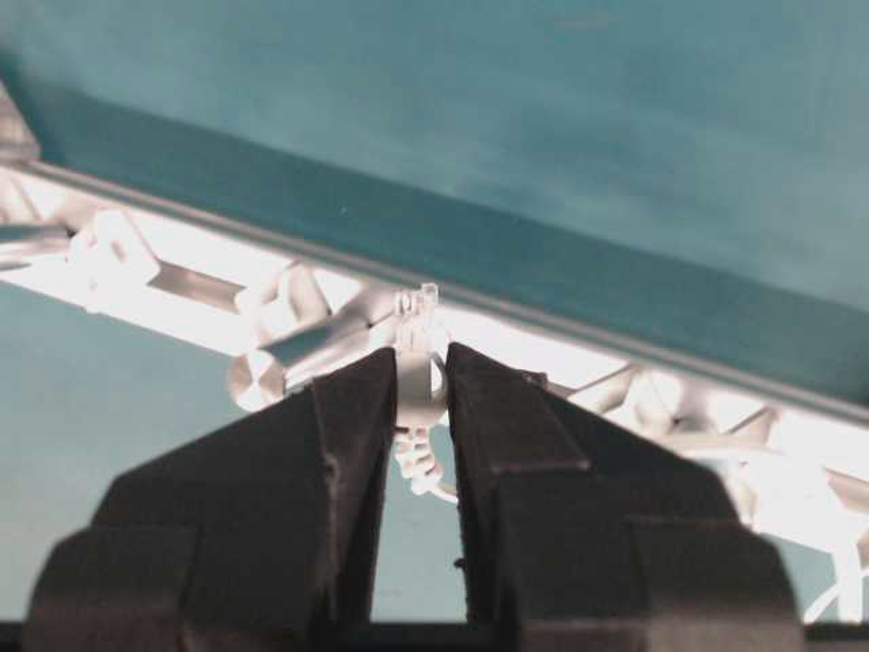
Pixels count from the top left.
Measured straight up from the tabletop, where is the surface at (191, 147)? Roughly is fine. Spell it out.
Zero millimetres
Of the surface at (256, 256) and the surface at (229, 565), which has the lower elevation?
The surface at (256, 256)
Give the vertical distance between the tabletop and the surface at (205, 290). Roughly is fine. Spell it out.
Twenty-seven millimetres
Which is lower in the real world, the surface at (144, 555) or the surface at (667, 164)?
The surface at (667, 164)
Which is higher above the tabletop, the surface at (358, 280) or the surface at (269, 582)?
The surface at (269, 582)
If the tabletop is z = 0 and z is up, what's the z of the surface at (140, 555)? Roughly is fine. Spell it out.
One hundred seventy-eight millimetres
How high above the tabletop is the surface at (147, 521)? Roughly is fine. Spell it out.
One hundred seventy-three millimetres
